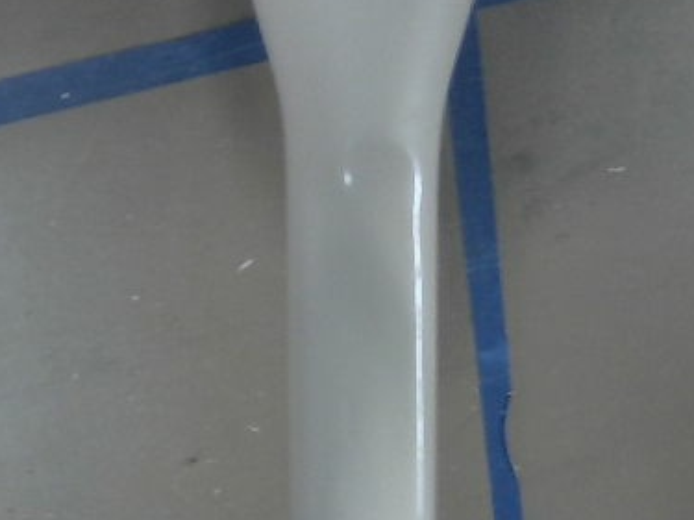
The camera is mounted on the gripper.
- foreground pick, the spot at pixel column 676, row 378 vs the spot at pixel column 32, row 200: the spot at pixel column 32, row 200
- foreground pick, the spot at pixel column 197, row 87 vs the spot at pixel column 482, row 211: the spot at pixel column 197, row 87
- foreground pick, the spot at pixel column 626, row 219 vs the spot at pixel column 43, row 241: the spot at pixel column 43, row 241
